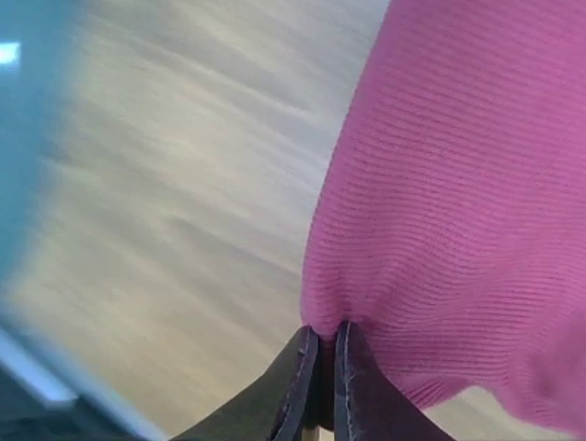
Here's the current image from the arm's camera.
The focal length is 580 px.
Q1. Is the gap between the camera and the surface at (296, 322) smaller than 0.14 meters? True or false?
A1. False

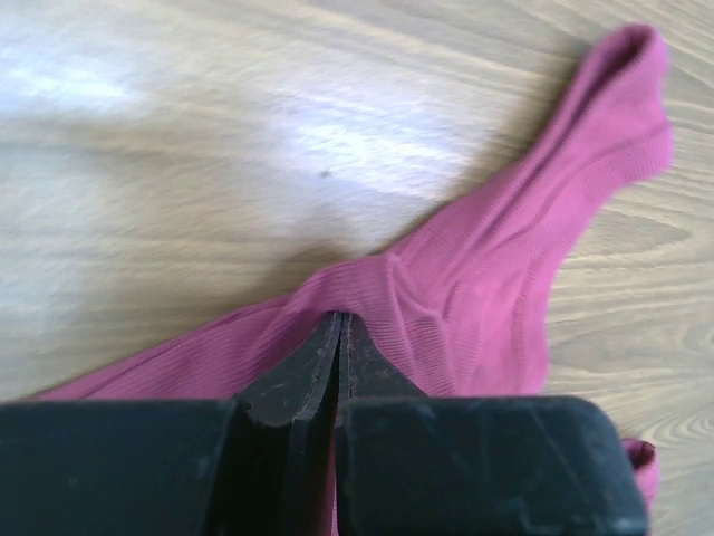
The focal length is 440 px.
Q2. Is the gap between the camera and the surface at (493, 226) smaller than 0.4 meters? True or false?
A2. True

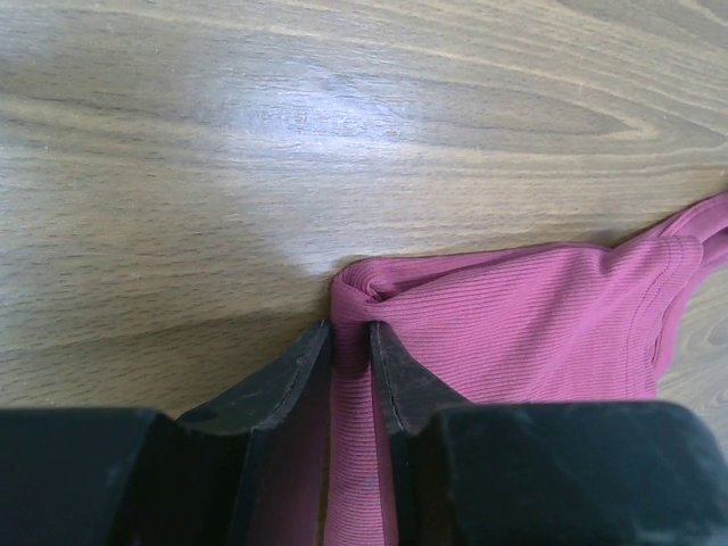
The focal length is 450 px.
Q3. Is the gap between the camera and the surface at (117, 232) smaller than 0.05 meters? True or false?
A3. False

